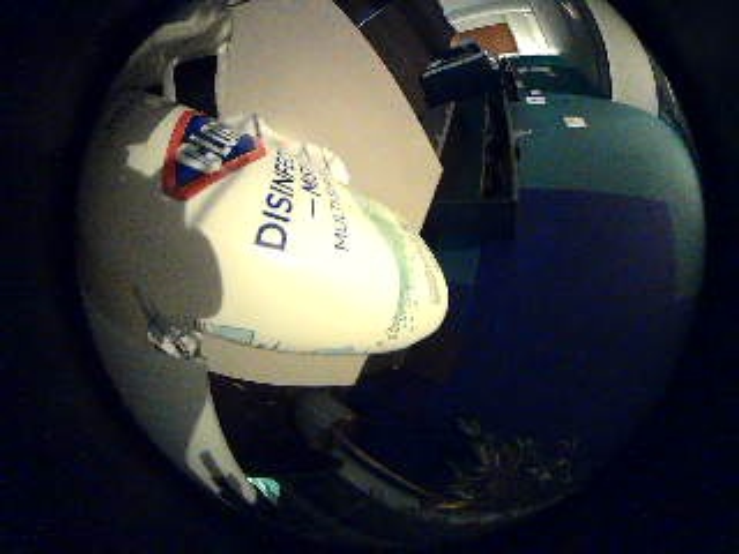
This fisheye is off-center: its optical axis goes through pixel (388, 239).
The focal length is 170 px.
Query: does the surface at (345, 377) sit further than 30 inches away from the lens
A. No
B. Yes
Result: A
Query: i need the depth for the surface at (520, 169)
A. 29 inches
B. 57 inches
C. 110 inches
Result: B
Query: Tell me the distance between the camera and the surface at (361, 93).
A. 7 inches
B. 4 inches
C. 14 inches
D. 27 inches
Result: C
